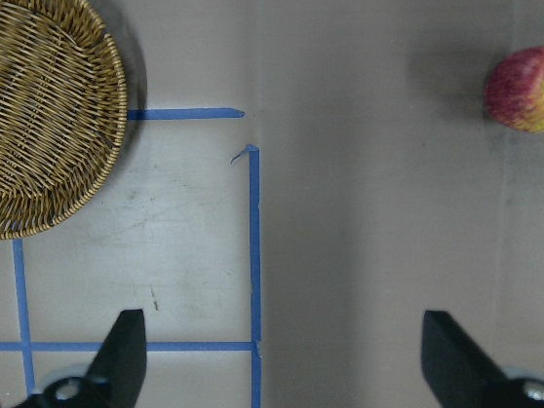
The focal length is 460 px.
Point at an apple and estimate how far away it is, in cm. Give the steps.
Position in the image: (514, 98)
Edge pixels: (515, 52), (515, 128)
Apparent span = 128 − 52 = 76 px
Actual span ≈ 6.4 cm
Distance from the camera = focal length × actual span / apparent span = 460 × 6.4 / 76 = 38.7 cm
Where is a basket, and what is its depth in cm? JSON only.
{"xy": [16, 43], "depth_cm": 41.3}
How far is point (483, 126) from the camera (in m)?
0.42
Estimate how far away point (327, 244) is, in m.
0.44
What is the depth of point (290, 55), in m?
0.42
